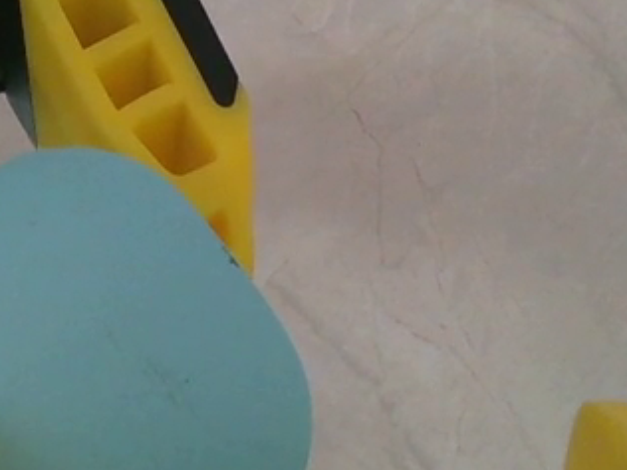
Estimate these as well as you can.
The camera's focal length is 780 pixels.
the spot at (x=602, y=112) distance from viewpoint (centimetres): 37.6
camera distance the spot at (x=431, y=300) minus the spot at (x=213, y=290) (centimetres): 24.5
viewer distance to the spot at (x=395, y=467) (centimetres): 31.5
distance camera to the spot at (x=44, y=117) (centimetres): 13.7
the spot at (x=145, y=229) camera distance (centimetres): 9.9
